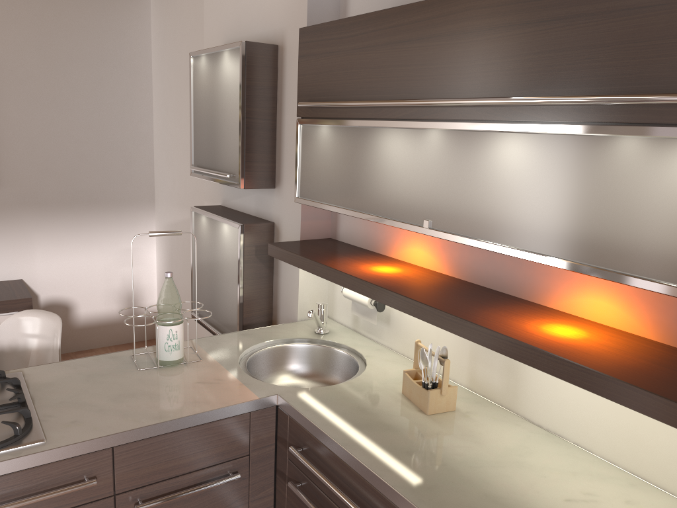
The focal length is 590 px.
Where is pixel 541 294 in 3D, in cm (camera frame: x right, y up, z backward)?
(57, -11, -165)

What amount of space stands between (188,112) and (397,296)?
2.58 meters

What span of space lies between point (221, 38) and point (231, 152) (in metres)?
0.73

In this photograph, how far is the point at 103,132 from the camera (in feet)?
13.8

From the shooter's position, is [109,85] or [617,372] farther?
[109,85]

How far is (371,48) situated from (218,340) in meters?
1.21

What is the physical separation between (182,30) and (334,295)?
2233mm

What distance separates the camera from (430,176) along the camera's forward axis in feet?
5.03

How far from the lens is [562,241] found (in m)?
1.23

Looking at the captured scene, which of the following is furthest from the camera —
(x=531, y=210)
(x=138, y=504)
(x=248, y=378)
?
(x=248, y=378)

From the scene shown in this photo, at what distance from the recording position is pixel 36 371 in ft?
6.24

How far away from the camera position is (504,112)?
1.31m

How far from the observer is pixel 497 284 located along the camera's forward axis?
177 cm

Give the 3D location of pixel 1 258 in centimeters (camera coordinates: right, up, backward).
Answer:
(-230, -3, -400)

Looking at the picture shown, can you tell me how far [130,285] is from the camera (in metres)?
4.53

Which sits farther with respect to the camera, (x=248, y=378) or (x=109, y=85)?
(x=109, y=85)

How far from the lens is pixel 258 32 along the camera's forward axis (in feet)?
8.47

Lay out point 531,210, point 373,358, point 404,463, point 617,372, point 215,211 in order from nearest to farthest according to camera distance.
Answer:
point 617,372, point 531,210, point 404,463, point 373,358, point 215,211

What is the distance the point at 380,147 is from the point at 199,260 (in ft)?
5.10

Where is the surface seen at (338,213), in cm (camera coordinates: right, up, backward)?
(0, 17, -245)

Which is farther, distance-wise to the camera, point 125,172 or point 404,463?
point 125,172

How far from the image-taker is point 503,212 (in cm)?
135

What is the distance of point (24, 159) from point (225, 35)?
6.42ft
